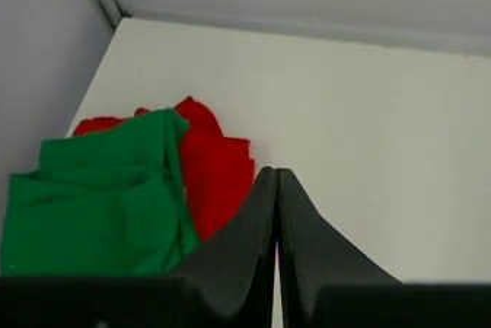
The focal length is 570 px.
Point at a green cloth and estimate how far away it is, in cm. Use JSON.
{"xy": [102, 209], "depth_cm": 56.6}
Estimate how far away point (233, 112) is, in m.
0.69
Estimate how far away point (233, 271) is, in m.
0.09
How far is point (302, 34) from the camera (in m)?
0.74
